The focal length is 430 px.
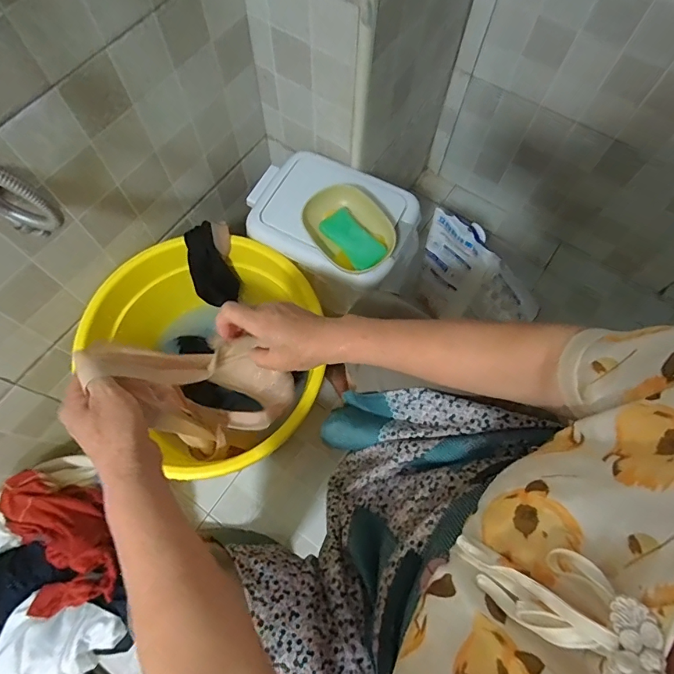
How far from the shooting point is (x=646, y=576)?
8.74 inches

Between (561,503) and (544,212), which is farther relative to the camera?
(544,212)

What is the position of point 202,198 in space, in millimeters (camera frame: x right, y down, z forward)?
(-241, -246, 759)

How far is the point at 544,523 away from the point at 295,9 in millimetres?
650

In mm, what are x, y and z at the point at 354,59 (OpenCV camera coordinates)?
(23, -369, 569)

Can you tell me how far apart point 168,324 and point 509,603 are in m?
0.68

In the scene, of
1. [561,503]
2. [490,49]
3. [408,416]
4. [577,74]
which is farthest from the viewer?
[490,49]

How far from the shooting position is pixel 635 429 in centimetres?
28.5

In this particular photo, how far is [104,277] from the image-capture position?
2.183 feet

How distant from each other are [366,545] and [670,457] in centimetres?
30.7

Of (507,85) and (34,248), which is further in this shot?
(507,85)

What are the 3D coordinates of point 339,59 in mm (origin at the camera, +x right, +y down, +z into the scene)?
(3, -380, 586)

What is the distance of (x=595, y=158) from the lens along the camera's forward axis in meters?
0.78

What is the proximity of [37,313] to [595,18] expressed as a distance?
98.6 cm

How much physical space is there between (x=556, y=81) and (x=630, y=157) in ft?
0.60

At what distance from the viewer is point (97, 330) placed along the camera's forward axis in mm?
653

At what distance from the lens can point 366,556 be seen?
0.46m

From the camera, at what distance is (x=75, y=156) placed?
51.6 cm

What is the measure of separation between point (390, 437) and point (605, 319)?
2.536ft

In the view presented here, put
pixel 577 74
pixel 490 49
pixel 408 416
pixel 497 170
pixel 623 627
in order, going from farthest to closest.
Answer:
1. pixel 497 170
2. pixel 490 49
3. pixel 577 74
4. pixel 408 416
5. pixel 623 627

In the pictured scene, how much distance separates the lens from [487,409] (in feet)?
1.52

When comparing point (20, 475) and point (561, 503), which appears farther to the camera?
point (20, 475)

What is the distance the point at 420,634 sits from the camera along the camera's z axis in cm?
29.2
